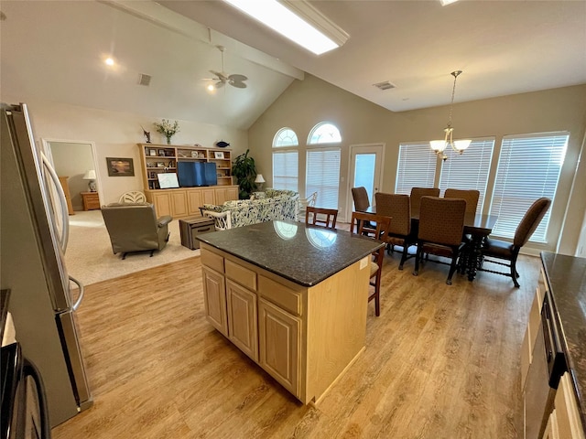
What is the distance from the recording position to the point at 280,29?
2.10m

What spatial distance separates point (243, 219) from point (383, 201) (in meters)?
2.38

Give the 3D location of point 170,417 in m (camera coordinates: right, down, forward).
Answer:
(-0.75, 1.21, 1.47)

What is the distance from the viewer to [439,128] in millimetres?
4848

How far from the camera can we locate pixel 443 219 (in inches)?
119

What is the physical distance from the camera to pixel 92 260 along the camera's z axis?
12.5 feet

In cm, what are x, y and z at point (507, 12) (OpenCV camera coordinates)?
(172, -167, 193)

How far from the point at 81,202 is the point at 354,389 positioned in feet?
33.6

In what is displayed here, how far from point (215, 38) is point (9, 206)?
200 inches

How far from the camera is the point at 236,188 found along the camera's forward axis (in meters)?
8.30

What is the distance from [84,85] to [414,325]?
7384 millimetres

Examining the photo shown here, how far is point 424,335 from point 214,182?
708 centimetres

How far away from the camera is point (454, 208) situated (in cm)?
289

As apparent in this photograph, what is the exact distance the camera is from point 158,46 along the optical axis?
15.5 ft

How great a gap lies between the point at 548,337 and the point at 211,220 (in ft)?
14.4

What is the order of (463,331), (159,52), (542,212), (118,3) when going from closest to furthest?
(463,331)
(542,212)
(118,3)
(159,52)

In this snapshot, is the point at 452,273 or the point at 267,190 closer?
the point at 452,273

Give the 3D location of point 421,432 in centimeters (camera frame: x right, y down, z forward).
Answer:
(74, 122, 138)

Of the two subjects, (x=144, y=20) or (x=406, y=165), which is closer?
(x=144, y=20)

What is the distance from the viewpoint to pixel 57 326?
135 cm

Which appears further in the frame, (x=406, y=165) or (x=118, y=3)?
(x=406, y=165)

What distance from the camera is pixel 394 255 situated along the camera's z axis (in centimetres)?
420

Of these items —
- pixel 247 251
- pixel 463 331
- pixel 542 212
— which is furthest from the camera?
pixel 542 212
